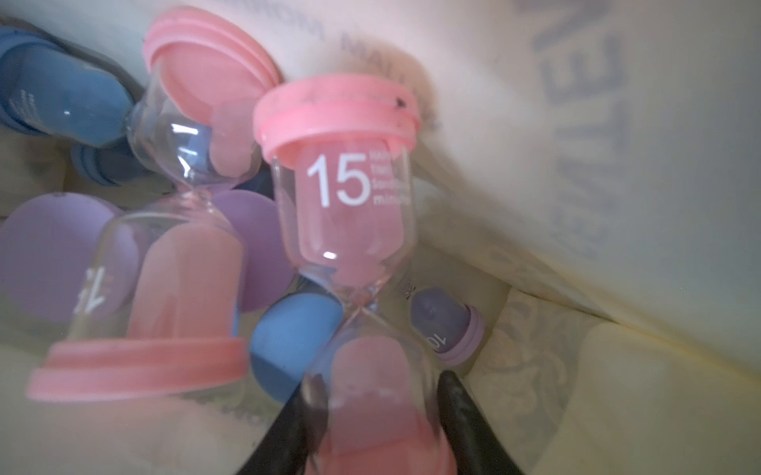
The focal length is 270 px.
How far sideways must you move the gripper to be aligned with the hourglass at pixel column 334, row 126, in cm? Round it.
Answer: left: 1 cm
